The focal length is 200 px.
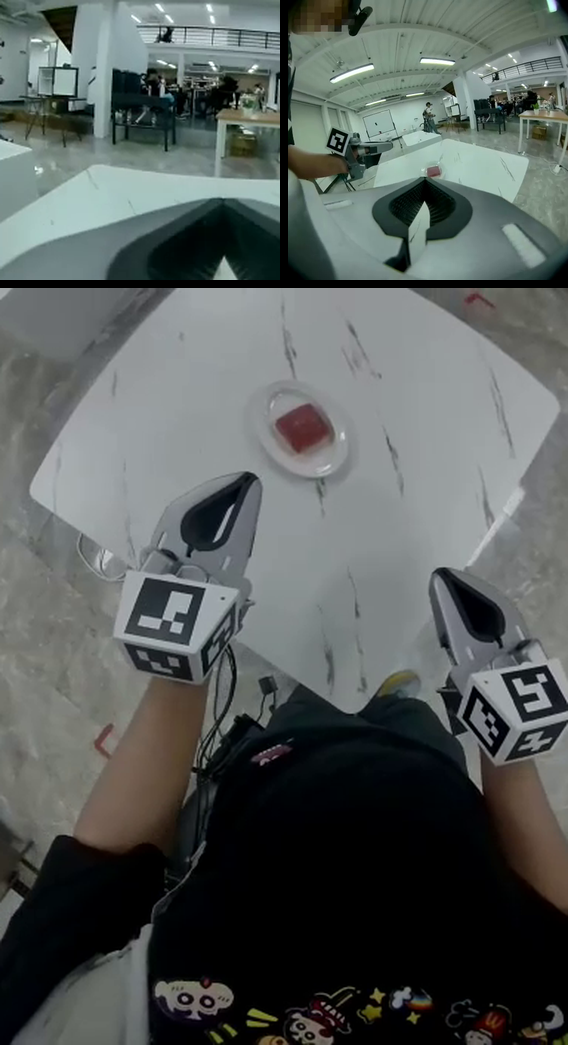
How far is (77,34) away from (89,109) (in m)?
1.666

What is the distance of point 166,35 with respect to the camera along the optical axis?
4387 millimetres

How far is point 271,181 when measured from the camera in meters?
0.549

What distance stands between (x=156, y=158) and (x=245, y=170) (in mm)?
1271

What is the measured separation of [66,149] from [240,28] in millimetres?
4366

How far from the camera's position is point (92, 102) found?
15.095ft

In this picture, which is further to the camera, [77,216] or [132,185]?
[132,185]

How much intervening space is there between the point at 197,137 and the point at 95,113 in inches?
78.46

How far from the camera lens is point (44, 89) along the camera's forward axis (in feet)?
11.155

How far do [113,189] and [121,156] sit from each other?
255.3 cm

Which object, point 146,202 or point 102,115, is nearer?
point 146,202

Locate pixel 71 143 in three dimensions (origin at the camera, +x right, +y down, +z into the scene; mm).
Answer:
(-1158, 84, 3650)

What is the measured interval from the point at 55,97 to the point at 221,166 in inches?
107.59

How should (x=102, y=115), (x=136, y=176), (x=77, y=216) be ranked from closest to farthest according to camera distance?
1. (x=77, y=216)
2. (x=136, y=176)
3. (x=102, y=115)

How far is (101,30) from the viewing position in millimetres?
3704

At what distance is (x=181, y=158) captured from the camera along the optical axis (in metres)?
2.969

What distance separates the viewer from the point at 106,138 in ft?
13.029

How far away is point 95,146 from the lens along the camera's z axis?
3542 millimetres

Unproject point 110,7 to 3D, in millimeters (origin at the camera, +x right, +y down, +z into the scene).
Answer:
(-727, -2465, 3529)

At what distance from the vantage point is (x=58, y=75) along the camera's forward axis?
127.18 inches

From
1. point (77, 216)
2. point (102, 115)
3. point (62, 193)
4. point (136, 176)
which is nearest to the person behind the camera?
point (77, 216)

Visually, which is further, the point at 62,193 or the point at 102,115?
the point at 102,115

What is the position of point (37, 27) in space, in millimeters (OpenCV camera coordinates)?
(-2916, -2743, 4989)
